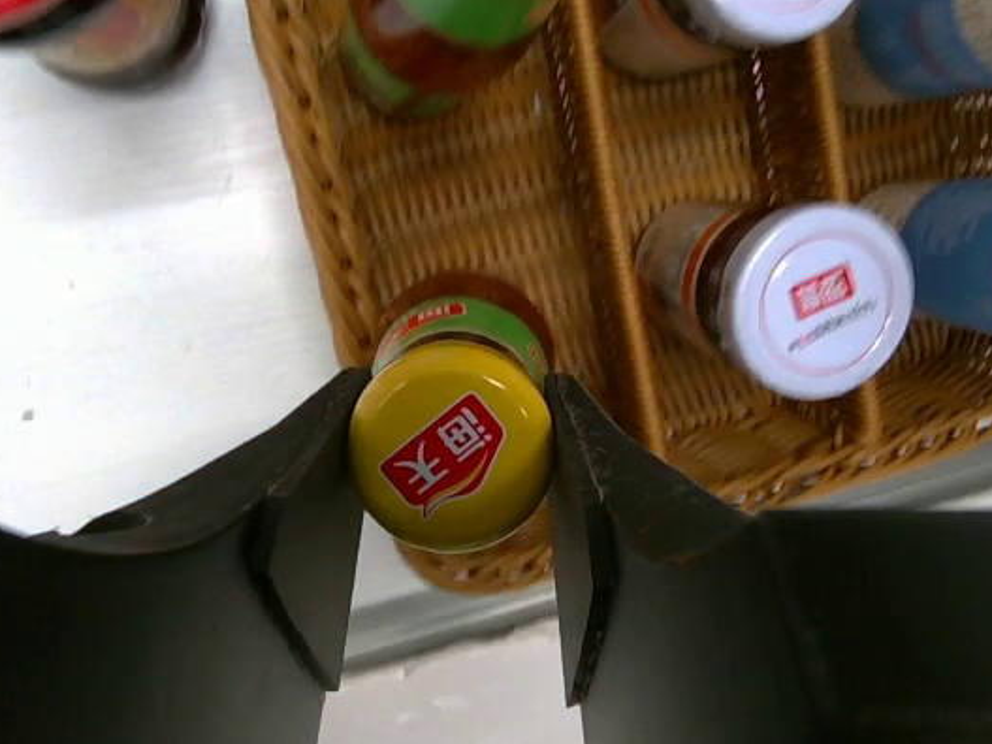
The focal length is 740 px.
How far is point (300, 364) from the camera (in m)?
0.305
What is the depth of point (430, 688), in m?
0.335
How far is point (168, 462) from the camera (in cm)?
30.2
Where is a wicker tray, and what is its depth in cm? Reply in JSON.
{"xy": [533, 187], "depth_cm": 30.6}
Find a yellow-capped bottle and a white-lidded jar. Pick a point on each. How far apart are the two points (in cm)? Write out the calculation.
Yellow-capped bottle: pixel (450, 436), depth ≈ 11.3 cm
White-lidded jar: pixel (797, 289), depth ≈ 22.8 cm
Difference across the image ≈ 10.5 cm
Depth difference = 22.8 − 11.3 = 11.5 cm
Total distance = √(difference across the image² + depth difference²) = √(10.5² + 11.5²) = 15.6 cm
